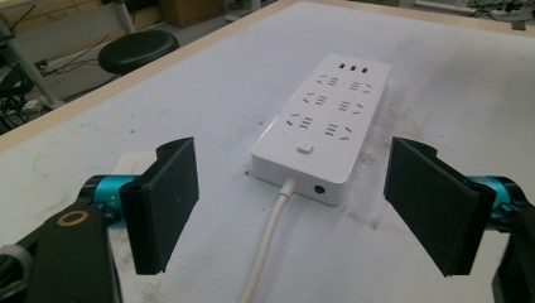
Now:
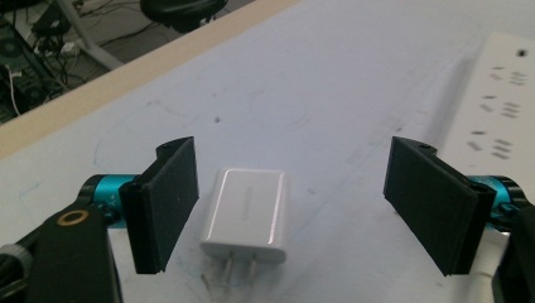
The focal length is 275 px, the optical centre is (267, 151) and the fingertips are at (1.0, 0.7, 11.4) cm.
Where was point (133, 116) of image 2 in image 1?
[67, 136]
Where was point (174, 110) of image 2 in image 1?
[100, 128]
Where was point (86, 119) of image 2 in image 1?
[30, 141]
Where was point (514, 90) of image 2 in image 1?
[326, 88]
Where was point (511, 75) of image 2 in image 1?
[329, 79]
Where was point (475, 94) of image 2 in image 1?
[301, 93]
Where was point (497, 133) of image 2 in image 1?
[307, 114]
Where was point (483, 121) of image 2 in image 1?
[301, 108]
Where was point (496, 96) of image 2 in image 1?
[314, 93]
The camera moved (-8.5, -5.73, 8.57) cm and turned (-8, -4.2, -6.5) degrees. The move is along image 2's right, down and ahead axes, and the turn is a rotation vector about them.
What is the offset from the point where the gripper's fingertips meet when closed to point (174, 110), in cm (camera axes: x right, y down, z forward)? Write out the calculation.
In image 1: (100, 128)
Lens distortion: small
Corrected for the turn = (100, 128) rotated by (8, 4.2, 6.5) degrees = (128, 73)
Disparity in x = 128 - 174 = -46 px
Pixels from centre = 128 - 267 = -139 px
Depth = (focal length · move right - pixels from centre · move ahead) / disparity = (275 · (-8.5) - (-139) · 8.57) / (-46) = (-2337.5 - (-1191.23)) / (-46) = -1146.27 / (-46) = 24.9 cm
Right of the camera = (x - centre x) · depth / focal length = (174 - 267) · 24.9 / 275 = -8.4 cm
Down from the camera = (y - centre y) · depth / focal length = (110 - 151) · 24.9 / 275 = -3.7 cm
From the fingertips = (right, down, depth) - fingertips = (-8.4, -3.7, 24.9) - (1.0, 0.7, 11.4) = (-9.4, -4.4, 13.5) cm
Would closing now pinch that exact spot? no
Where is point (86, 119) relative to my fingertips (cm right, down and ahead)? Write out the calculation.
In image 1: (30, 141)
Lens distortion: small
Corrected for the turn = (30, 141) rotated by (8, 4.2, 6.5) degrees = (63, 79)
Disparity in y = 79 - 119 = -40 px
Pixels from centre = 79 - 151 = -72 px
Depth = (focal length · move down - pixels from centre · move ahead) / disparity = (275 · (-5.73) - (-72) · 8.57) / (-40) = (-1575.75 - (-617.04)) / (-40) = -958.71 / (-40) = 24.0 cm
Right of the camera ≈ -16.0 cm
Down from the camera ≈ -2.9 cm
From the fingertips = (right, down, depth) - fingertips = (-16.0, -2.9, 24.0) - (1.0, 0.7, 11.4) = (-17.0, -3.6, 12.6) cm
Would closing now pinch that exact spot? no
